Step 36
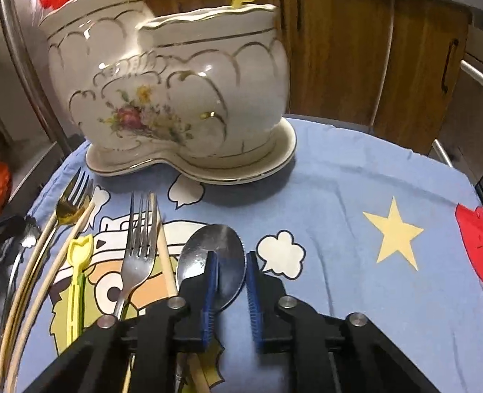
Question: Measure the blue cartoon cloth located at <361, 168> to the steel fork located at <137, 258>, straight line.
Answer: 17.6 cm.

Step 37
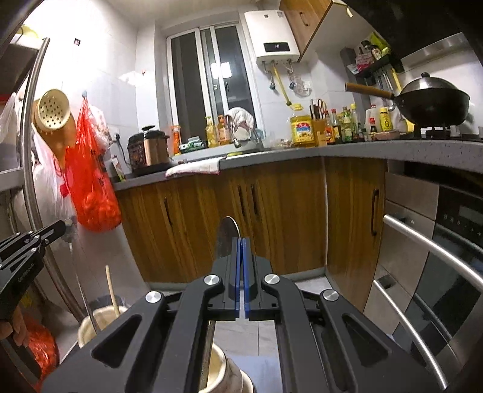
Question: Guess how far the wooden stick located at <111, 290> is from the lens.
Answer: 15.7 cm.

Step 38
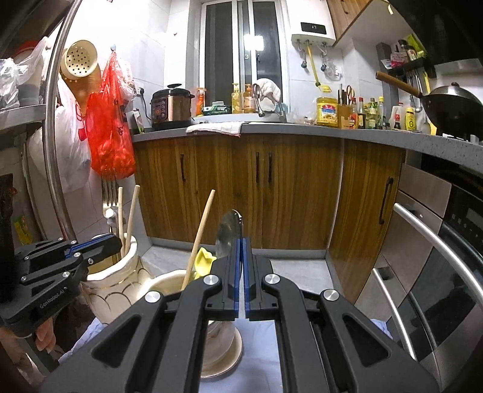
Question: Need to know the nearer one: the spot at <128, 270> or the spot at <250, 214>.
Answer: The spot at <128, 270>.

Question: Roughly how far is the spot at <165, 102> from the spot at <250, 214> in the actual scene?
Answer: 82.6 cm.

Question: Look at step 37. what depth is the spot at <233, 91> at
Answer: 146.8 cm.

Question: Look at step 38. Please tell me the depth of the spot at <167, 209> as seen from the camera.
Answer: 108.6 cm.

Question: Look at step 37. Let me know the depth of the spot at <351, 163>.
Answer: 57.0 cm.

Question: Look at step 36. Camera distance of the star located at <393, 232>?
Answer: 13.1 cm.

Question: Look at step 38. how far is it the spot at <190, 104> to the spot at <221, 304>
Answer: 123.1 cm.

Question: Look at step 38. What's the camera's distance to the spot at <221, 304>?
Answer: 6.8 cm.

